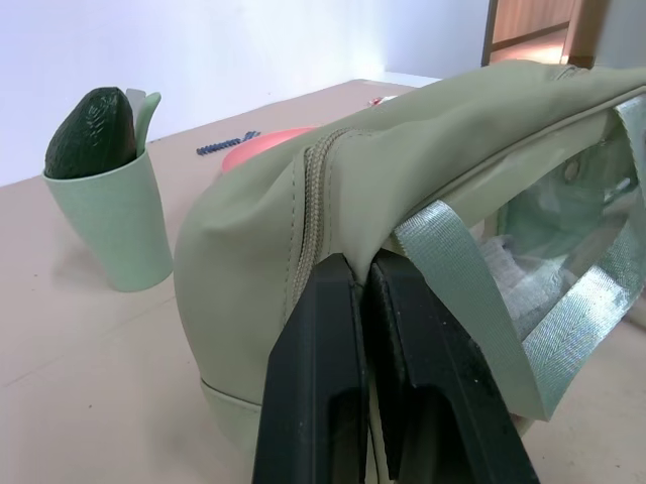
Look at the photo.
Q1. What's the distance from my viewpoint to the dark green avocado at (91,130) in m?
A1. 0.264

Q2. In this image, is the dark green avocado at (91,130) narrower than 0.04 meters? Answer yes or no.
A2. no

